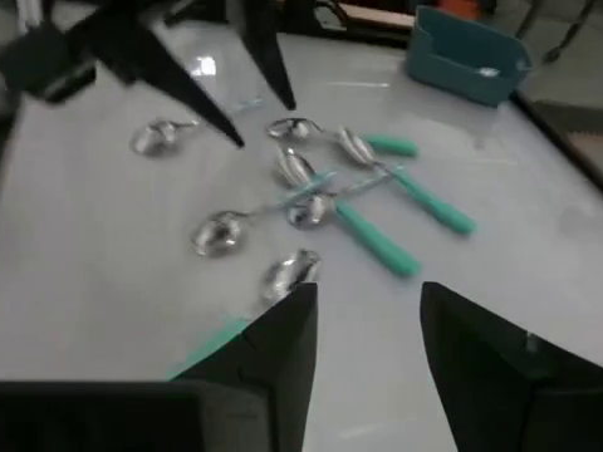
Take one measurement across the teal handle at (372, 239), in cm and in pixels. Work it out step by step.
Actual span: about 9.8 cm
Opposite edges: (336, 210), (414, 273)
Span in pixels = sqrt((414 - 336)^2 + (273 - 210)^2) = 100 px
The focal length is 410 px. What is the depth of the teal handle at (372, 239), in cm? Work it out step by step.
Distance = focal length * actual span / span in pixels = 410 * 9.8 / 100 = 40.2 cm
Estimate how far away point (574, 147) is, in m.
0.63
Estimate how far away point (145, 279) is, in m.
0.31
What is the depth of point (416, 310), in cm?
35.5
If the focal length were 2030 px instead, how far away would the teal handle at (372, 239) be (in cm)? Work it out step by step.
Distance = focal length * actual span / span in pixels = 2030 * 9.8 / 100 = 198.9 cm
